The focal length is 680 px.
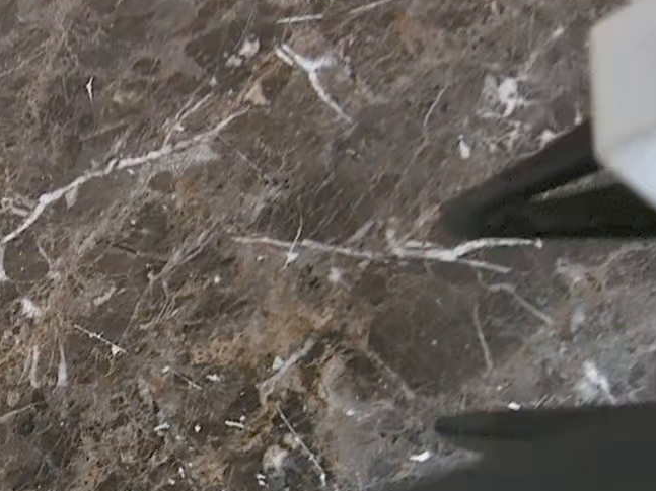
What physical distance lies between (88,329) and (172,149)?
12.5 centimetres

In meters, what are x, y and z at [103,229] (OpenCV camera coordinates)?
(-0.136, -0.011, 0.411)

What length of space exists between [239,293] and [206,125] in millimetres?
111

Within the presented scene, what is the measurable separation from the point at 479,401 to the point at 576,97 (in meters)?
0.196

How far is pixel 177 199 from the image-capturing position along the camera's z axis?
1.408 feet

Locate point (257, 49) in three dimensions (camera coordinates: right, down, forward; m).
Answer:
(-0.051, -0.123, 0.483)

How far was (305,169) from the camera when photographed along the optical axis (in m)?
0.455

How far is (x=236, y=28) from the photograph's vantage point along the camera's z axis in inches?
19.15

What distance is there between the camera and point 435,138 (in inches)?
18.94

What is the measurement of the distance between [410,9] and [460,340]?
8.44 inches

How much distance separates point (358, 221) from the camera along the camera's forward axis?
0.448m

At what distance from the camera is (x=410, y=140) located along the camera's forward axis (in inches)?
18.78

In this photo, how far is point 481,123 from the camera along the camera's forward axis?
49.1 centimetres

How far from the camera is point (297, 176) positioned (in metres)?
0.452

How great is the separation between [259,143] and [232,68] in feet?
0.184

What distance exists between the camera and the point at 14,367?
1.198 feet

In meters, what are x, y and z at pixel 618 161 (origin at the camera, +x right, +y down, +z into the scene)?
(0.045, -0.013, 0.145)
